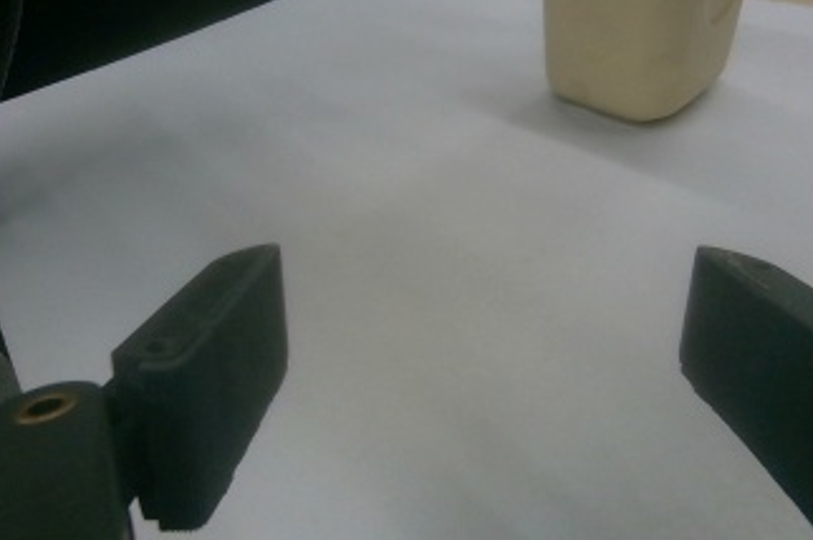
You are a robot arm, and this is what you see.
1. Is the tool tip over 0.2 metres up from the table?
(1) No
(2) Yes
1
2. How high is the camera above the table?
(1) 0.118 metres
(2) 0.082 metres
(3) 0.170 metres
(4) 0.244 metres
3
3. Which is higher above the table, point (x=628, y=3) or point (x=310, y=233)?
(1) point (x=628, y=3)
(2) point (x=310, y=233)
1
